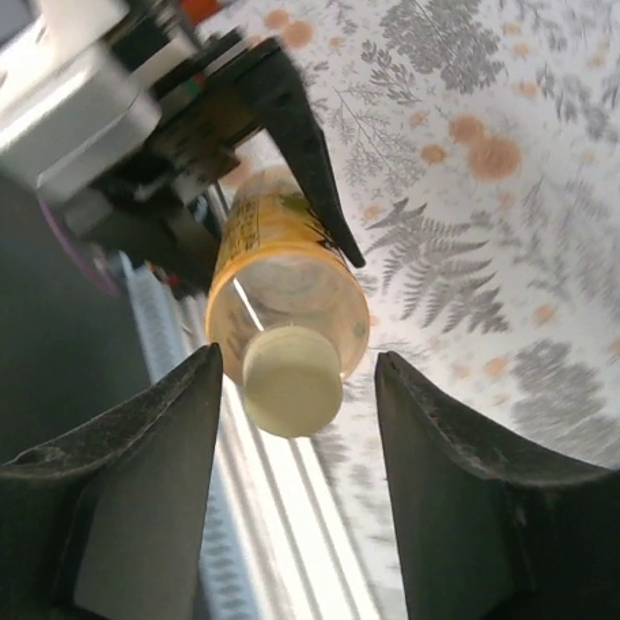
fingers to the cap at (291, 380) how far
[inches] approx 0.3 inches
